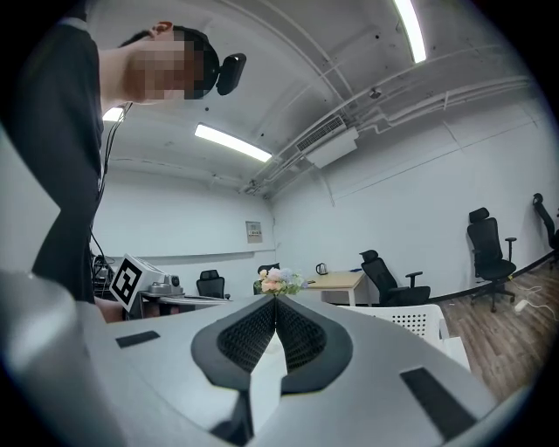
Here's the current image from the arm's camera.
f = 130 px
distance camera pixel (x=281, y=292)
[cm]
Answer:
Around 62 cm.
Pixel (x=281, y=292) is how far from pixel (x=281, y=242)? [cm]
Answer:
Looks like 289 cm.
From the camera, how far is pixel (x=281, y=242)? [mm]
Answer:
Pixel (x=281, y=242) sits about 3514 mm away.
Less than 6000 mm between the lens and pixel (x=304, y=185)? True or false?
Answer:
True
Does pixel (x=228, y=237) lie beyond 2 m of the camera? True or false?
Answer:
True
